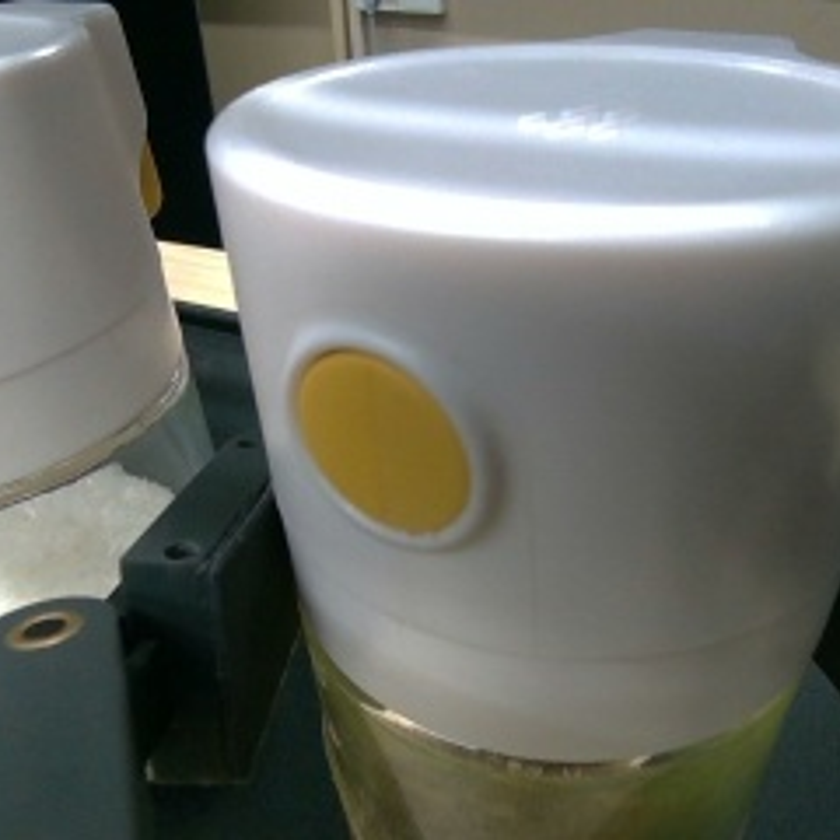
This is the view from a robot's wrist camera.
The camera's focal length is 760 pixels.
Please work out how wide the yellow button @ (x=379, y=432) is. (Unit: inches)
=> approximately 0.5 inches
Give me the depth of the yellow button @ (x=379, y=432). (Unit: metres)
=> approximately 0.042 metres
